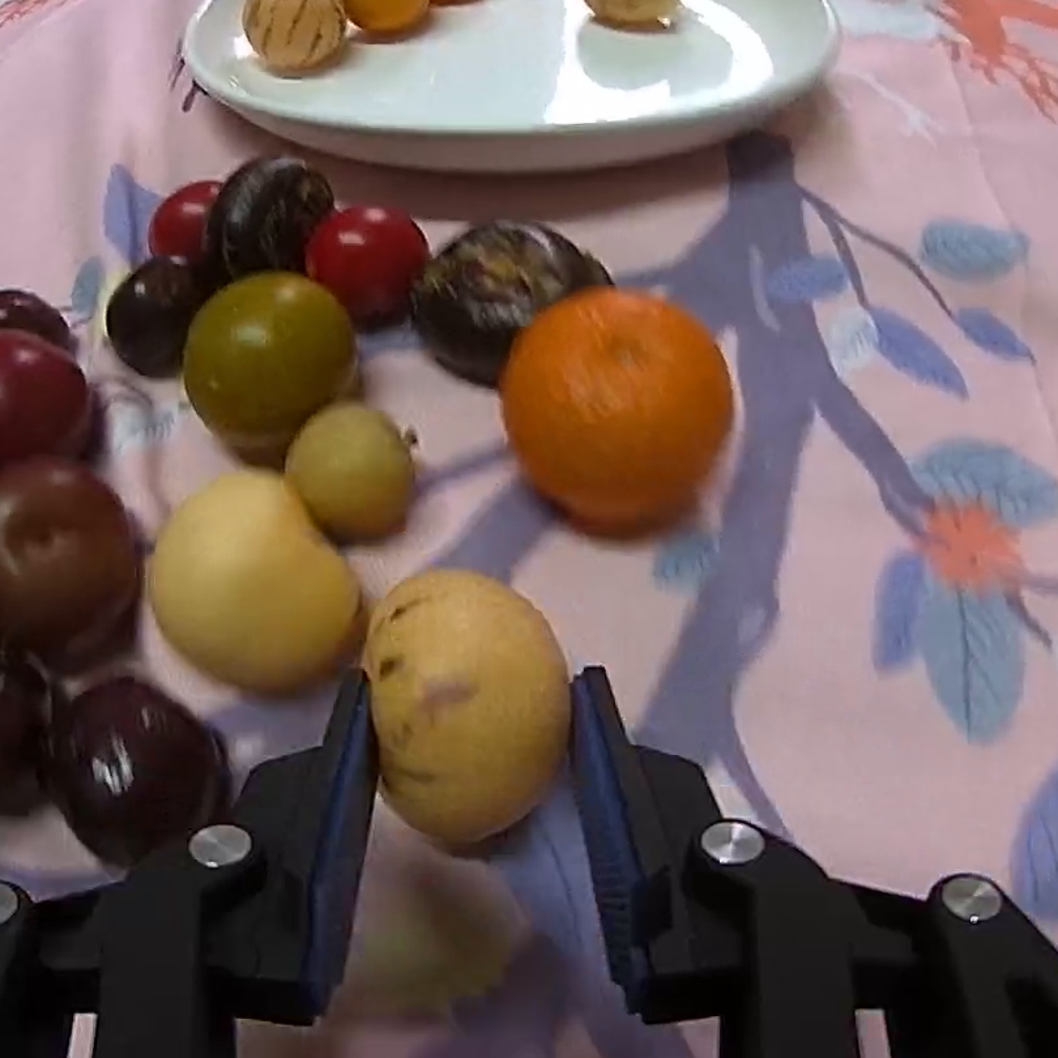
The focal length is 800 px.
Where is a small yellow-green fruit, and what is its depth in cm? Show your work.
Position in the image: (348, 469)
Endpoints: (307, 422), (407, 522)
Size in the image = sqrt((407 - 307)^2 + (522 - 422)^2) = 141 px
True size: about 2.8 cm
Depth = focal length * true size / size in the image = 800 * 2.8 / 141 = 15.9 cm
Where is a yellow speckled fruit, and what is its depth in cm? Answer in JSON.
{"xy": [468, 703], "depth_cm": 10.1}
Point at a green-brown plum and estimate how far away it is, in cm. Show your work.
Position in the image: (267, 357)
Endpoints: (204, 422), (329, 293)
Size in the image = sqrt((329 - 204)^2 + (422 - 293)^2) = 180 px
True size: about 3.9 cm
Depth = focal length * true size / size in the image = 800 * 3.9 / 180 = 17.3 cm
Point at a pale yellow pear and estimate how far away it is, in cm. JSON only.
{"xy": [252, 579], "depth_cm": 13.6}
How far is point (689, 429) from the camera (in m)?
0.143
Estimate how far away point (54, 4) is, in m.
0.401
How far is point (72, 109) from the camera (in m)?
0.299
